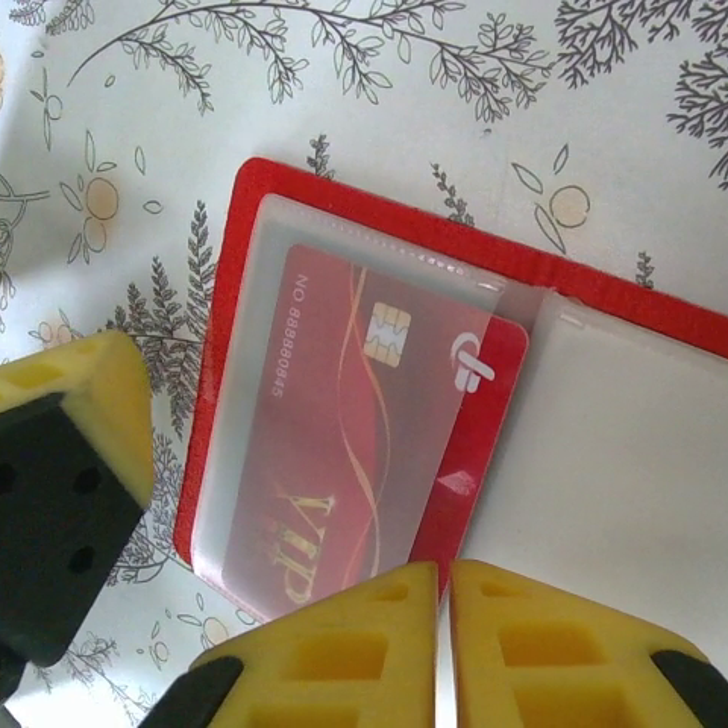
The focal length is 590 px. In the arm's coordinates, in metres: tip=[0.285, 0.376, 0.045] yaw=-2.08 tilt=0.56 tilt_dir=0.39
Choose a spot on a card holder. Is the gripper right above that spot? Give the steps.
Card holder: at (702, 473)
Going straight down, the gripper lands at: (506, 525)
Error right in the picture ≈ 0.036 m
Error up in the picture ≈ 0.014 m
Picture right, in the arm's axes = (cos(yaw), sin(yaw)) = (cos(-2.08), sin(-2.08)) = (-0.487, -0.873)
Picture up, in the arm's axes = (-sin(yaw), cos(yaw)) = (0.873, -0.487)
Move = error right × picture right + error up × picture up = 0.036 × (-0.487, -0.873) + 0.014 × (0.873, -0.487) = (-0.005, -0.038) m
New position = tip + move = (0.285, 0.376) + (-0.005, -0.038) = (0.280, 0.338) m
Distance to move = √((-0.005)² + (-0.038)²) = 0.038 m
Lined up (within 0.02 m)? 0.038 ≥ 0.02, so no
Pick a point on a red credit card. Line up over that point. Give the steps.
Red credit card: at (376, 364)
Going straight down, the gripper lands at: (506, 525)
Error right in the picture ≈ -0.027 m
Error up in the picture ≈ 0.032 m
Picture right, in the arm's axes = (cos(yaw), sin(yaw)) = (cos(-2.08), sin(-2.08)) = (-0.487, -0.873)
Picture up, in the arm's axes = (-sin(yaw), cos(yaw)) = (0.873, -0.487)
Move = error right × picture right + error up × picture up = -0.027 × (-0.487, -0.873) + 0.032 × (0.873, -0.487) = (0.041, 0.008) m
New position = tip + move = (0.285, 0.376) + (0.041, 0.008) = (0.326, 0.384) m
Distance to move = √(0.041² + 0.008²) = 0.042 m
Lined up before the move (within 0.02 m)? 0.042 ≥ 0.02, so no
